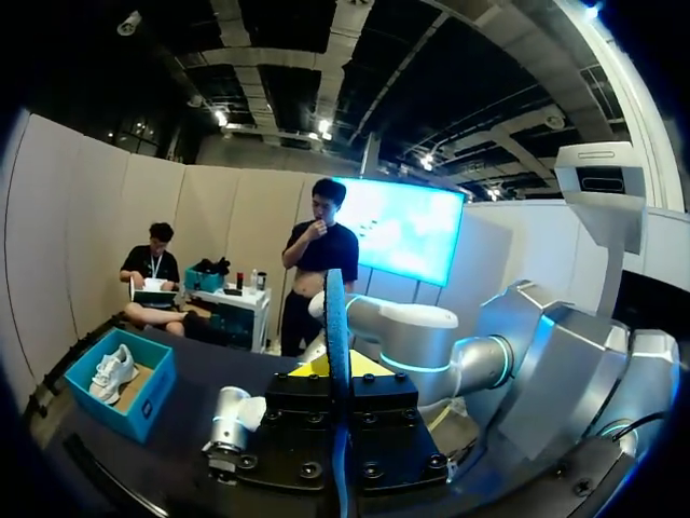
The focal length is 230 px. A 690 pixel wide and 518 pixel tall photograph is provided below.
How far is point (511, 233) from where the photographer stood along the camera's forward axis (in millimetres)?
2133

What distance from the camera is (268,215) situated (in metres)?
2.145

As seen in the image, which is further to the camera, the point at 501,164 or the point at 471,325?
the point at 501,164

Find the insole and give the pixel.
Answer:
(335, 323)

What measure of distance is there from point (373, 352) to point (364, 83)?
15.650 ft

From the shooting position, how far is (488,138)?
3993 mm

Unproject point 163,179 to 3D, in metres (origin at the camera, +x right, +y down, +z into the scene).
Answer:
(-2.054, -0.968, 1.871)

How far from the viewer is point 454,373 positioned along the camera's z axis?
1.051 ft

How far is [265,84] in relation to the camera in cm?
357.4

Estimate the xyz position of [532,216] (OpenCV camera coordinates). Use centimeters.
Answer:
(215.7, -54.7, 189.2)

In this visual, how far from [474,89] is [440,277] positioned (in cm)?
400.9

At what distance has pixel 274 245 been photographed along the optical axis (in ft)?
7.097

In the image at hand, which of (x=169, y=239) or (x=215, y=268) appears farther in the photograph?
(x=215, y=268)

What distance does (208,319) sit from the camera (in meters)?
1.511

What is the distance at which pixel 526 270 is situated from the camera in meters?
1.878

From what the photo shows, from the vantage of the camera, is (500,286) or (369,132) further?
(369,132)

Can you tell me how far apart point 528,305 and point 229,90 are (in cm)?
614.0

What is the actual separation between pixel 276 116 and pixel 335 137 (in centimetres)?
173.5
